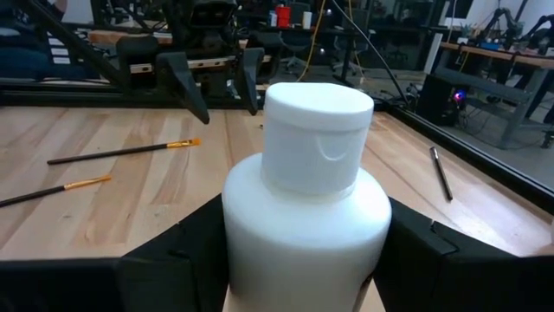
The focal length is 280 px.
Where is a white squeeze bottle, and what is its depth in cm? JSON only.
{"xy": [306, 204], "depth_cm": 7.3}
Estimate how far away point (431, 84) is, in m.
3.161
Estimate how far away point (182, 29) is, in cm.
30.6
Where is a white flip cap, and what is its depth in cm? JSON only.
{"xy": [318, 113], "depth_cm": 6.3}
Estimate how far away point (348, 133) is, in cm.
6.6
